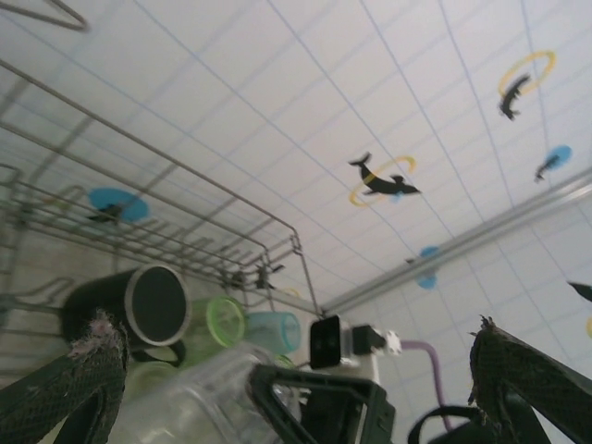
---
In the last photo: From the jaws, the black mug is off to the left as seen in the photo.
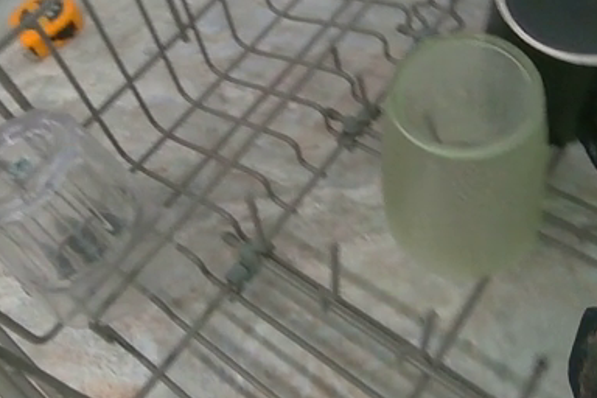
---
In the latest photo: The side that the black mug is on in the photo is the right.
